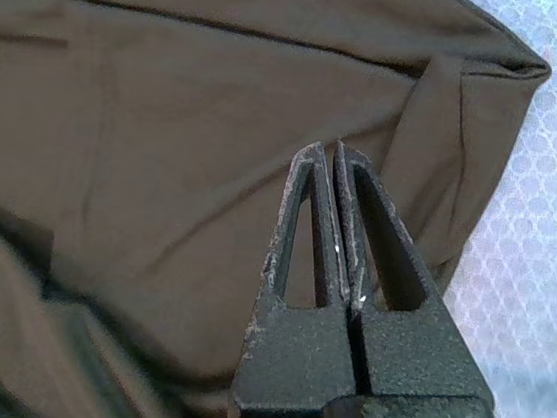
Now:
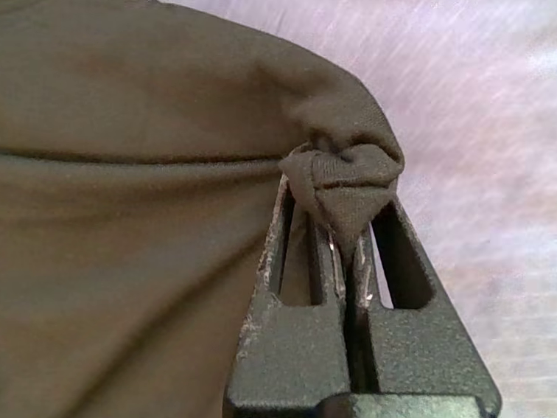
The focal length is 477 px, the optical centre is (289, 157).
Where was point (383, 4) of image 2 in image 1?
out of view
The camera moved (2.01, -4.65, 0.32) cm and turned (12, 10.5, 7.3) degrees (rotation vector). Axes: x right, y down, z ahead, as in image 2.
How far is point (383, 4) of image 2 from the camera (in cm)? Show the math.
In image 1: out of view, so can't triangulate
Estimated depth ≈ 17.3 cm
